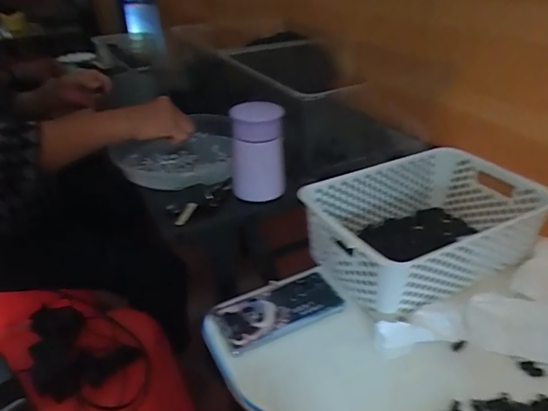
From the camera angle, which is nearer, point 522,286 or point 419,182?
point 522,286

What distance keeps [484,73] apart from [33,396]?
3.032 ft

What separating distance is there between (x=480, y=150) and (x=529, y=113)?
0.340 feet

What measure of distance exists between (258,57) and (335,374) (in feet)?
2.37

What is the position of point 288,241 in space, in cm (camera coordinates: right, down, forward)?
(3.7, 9.0, 105.4)

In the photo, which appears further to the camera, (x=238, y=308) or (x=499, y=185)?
(x=499, y=185)

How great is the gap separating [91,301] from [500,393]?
0.79 m

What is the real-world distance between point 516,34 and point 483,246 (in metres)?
0.41

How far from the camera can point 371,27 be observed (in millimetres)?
955

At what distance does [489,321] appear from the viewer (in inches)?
21.31

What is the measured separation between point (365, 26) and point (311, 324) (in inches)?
27.92

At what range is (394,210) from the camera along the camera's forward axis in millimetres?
730

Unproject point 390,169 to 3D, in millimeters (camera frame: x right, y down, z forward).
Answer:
(192, -59, 705)

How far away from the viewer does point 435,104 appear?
77.8 cm

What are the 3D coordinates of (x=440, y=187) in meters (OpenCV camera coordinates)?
(0.303, -0.033, 0.775)

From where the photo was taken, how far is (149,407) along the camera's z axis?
737mm

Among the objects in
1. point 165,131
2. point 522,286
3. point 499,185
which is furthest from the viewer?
point 165,131

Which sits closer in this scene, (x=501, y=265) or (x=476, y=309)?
(x=476, y=309)

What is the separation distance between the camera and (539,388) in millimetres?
460

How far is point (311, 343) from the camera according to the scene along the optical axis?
56.3 centimetres

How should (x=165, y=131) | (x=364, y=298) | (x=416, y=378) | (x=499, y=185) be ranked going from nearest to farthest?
(x=416, y=378)
(x=364, y=298)
(x=499, y=185)
(x=165, y=131)

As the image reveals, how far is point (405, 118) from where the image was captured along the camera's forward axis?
782mm

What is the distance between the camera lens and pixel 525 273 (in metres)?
0.61
